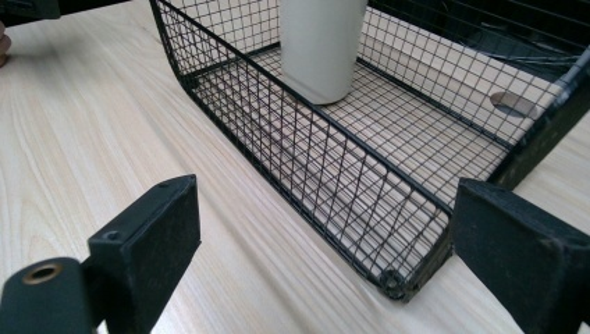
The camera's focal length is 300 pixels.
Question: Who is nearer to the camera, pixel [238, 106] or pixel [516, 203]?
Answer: pixel [516, 203]

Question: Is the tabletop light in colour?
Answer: Yes, it is.

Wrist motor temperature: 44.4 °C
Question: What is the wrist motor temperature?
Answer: 44.4 °C

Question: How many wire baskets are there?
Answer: One

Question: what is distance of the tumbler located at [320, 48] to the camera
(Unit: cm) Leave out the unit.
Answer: 27.3

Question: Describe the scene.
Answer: A black wire mesh basket sits on a pale wood-grain table, with a whitish cylindrical object standing inside it. Dark gripper fingers show at the lower left and right of the view.

